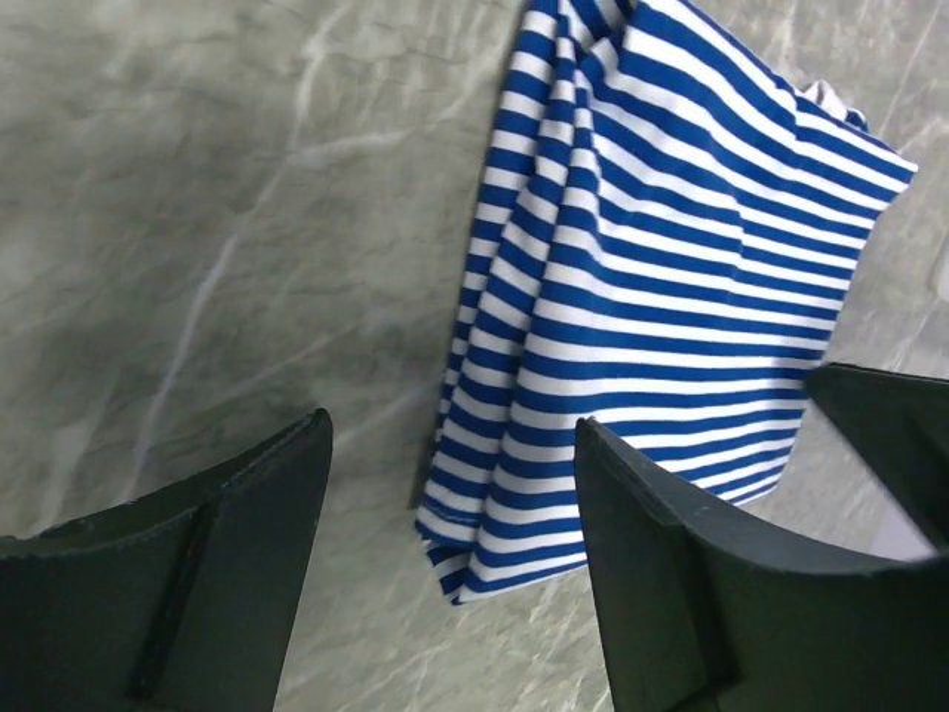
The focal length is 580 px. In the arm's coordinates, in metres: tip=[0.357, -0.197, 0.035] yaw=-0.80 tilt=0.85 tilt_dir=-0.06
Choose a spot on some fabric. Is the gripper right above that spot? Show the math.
Fabric: pixel (679, 206)
Going straight down, the gripper lands at: (399, 400)
Gap right in the picture ~ 0.088 m
Gap up in the picture ~ 0.051 m
Picture right, in the arm's axes = (cos(yaw), sin(yaw)) = (cos(-0.80), sin(-0.80)) = (0.697, -0.717)
Picture up, in the arm's axes = (-sin(yaw), cos(yaw)) = (0.717, 0.697)
Move = gap right * picture right + gap up * picture up = 0.088 * (0.697, -0.717) + 0.051 * (0.717, 0.697) = (0.098, -0.028) m
Goal = tip + move = (0.357, -0.197) + (0.098, -0.028) = (0.455, -0.225) m
Length of the move = sqrt(0.098**2 + (-0.028)**2) = 0.102 m
Lined up (within 0.02 m)? 0.102 >= 0.02, so no
